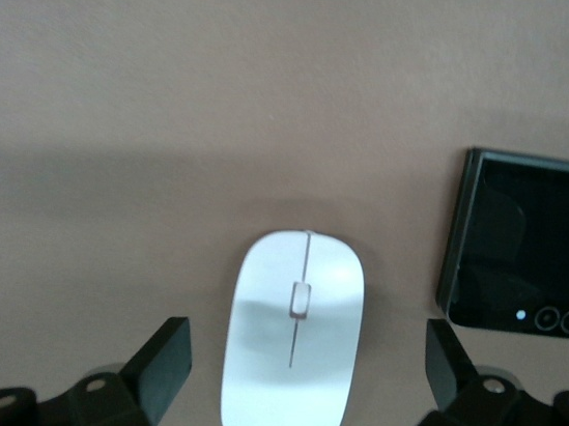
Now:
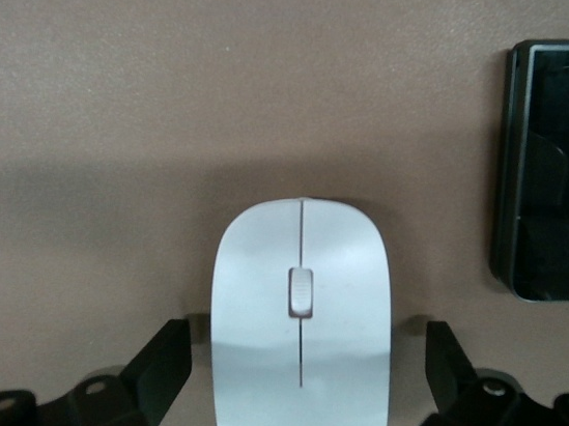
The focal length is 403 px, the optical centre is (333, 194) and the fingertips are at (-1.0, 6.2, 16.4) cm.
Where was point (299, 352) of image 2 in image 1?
[292, 342]
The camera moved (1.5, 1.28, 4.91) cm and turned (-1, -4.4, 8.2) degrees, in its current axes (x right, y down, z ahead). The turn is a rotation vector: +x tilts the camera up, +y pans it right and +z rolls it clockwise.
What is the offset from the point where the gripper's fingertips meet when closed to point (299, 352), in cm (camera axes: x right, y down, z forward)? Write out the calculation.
Same point in image 1: (292, 342)
Lens distortion: small
Corrected for the turn = (292, 342) rotated by (1, 4.4, -8.2) degrees = (344, 336)
Shift in x = 344 − 299 = 45 px
Pixels from centre = 344 − 333 = 11 px
Depth = (focal length × move right − pixels from centre × move ahead) / shift = (403 × 1.5 − 11 × 4.91) / 45 = (604.5 − 54.01) / 45 = 550.49 / 45 = 12.2 cm
Right of the camera = (x − centre x) × depth / focal length = (299 − 333) × 12.2 / 403 = -1.0 cm
Down from the camera = (y − centre y) × depth / focal length = (352 − 194) × 12.2 / 403 = 4.8 cm
Offset = (right, down, depth) − fingertips = (-1.0, 4.8, 12.2) − (-1.0, 6.2, 16.4) = (0.0, -1.4, -4.2) cm
Would the fingertips close on that exact spot? maybe
